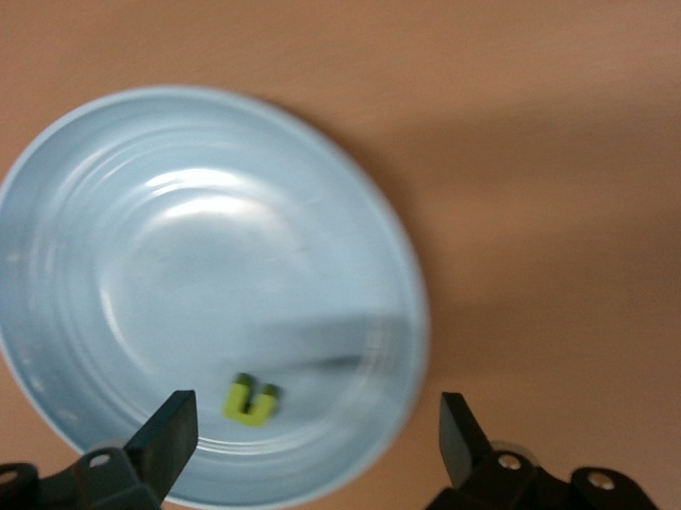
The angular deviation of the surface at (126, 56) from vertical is 90°.
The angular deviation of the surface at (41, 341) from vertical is 49°.
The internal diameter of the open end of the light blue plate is 0.19 meters.
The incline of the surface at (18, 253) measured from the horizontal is 53°.
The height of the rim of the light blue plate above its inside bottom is 0.02 meters.
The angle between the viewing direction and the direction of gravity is 17°.
